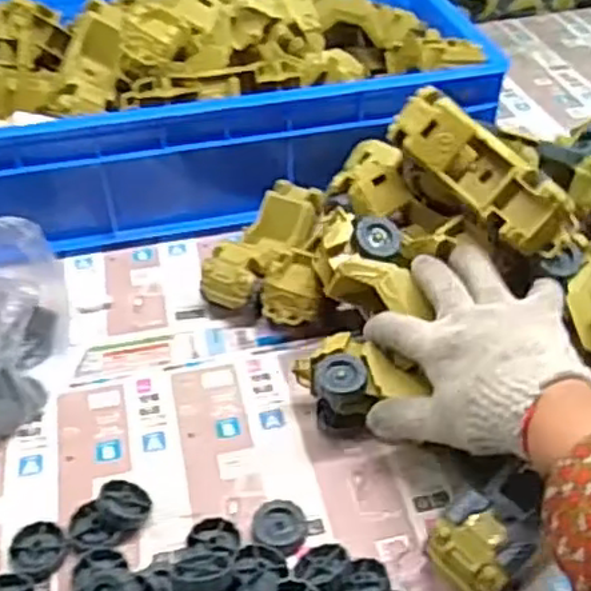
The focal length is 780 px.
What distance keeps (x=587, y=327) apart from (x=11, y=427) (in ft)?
1.467

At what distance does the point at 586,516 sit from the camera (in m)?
0.385

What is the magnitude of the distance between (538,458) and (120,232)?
1.681 ft

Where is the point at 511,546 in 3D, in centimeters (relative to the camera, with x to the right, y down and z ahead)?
(13.2, 15.3, 47.5)

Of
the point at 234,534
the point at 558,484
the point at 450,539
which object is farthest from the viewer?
the point at 234,534

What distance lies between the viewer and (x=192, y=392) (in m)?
0.655

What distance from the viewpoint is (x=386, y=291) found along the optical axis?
2.020ft

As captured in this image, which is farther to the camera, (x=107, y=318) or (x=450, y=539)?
(x=107, y=318)

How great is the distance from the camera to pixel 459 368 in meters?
0.527

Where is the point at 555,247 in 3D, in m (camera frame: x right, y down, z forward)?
(0.196, -0.036, 0.591)

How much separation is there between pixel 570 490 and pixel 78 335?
45.8 centimetres

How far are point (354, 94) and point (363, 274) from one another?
23.2 cm

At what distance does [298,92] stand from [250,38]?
0.070m

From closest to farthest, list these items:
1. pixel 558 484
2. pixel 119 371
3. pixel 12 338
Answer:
pixel 558 484, pixel 12 338, pixel 119 371

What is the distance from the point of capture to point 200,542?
536 millimetres

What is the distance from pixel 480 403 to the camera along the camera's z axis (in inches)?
19.37

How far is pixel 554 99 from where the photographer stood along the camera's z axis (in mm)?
1017

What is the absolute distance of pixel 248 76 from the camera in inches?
30.02

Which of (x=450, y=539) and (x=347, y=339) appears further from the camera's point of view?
(x=347, y=339)

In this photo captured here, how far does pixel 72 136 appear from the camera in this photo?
0.728m

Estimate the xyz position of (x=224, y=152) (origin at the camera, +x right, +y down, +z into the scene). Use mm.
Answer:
(-74, -150, 822)

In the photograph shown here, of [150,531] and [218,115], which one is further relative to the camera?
[218,115]

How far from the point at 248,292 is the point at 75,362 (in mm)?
164
